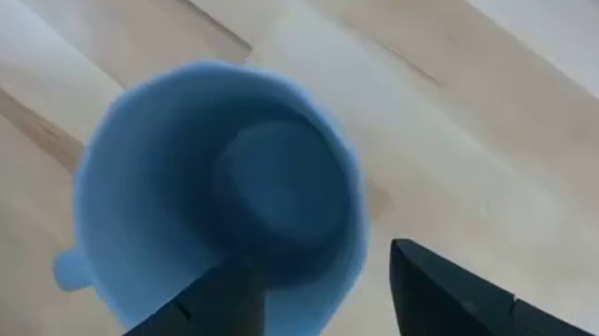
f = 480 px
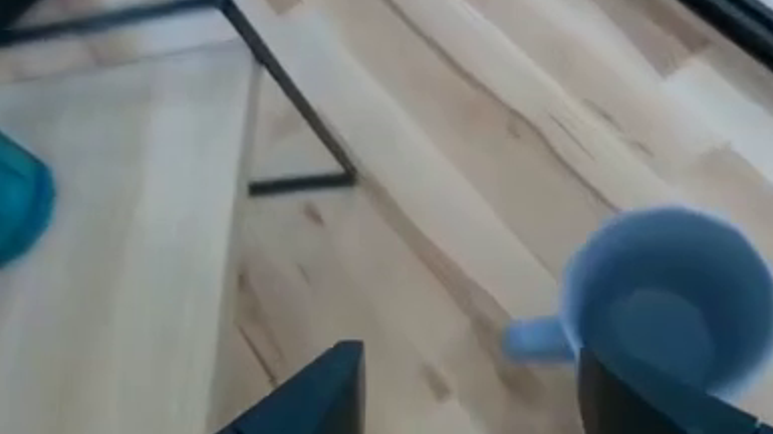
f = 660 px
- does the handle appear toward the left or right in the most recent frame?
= right
